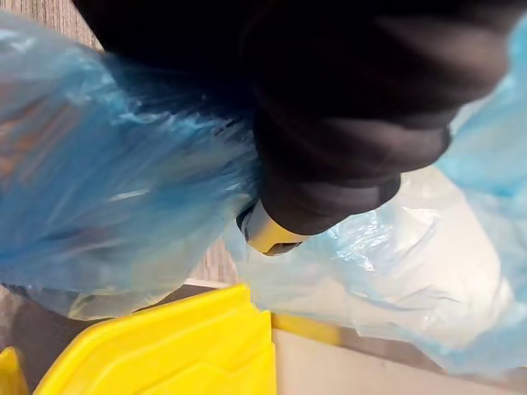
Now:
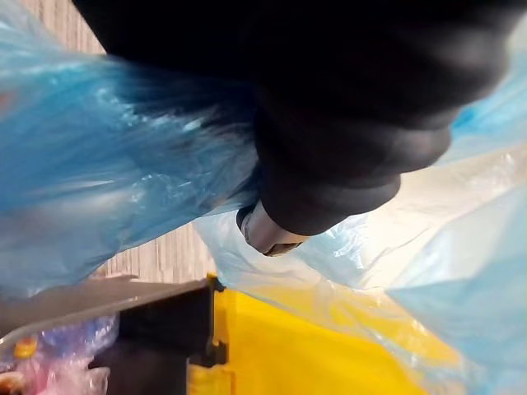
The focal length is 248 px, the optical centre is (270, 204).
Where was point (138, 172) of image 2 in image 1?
[187, 225]
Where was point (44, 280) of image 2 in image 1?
[122, 302]
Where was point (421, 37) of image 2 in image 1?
on the gripper
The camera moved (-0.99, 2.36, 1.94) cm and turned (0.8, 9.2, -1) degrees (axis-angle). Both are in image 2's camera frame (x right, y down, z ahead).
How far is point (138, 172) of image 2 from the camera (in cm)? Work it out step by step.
Same point in image 1: (187, 225)
Lens distortion: small
Without the rotation = (187, 225) rotated by (-0.8, -9.2, 1) degrees = (139, 228)
Disparity in y = 228 - 172 = 56 px
Pixels from centre = 228 - 204 = 24 px
Depth = (focal length · move down - pixels from centre · move ahead) / disparity = (248 · 2.36 - 24 · 1.94) / 56 = (585.28 - 46.56) / 56 = 538.72 / 56 = 9.6 cm
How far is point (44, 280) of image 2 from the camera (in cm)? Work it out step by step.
Same point in image 1: (122, 302)
Lens distortion: small
Without the rotation = (122, 302) rotated by (-0.8, -9.2, 1) degrees = (58, 315)
Disparity in y = 315 - 280 = 35 px
Pixels from centre = 315 - 204 = 111 px
Depth = (focal length · move down - pixels from centre · move ahead) / disparity = (248 · 2.36 - 111 · 1.94) / 35 = (585.28 - 215.34) / 35 = 369.94 / 35 = 10.6 cm
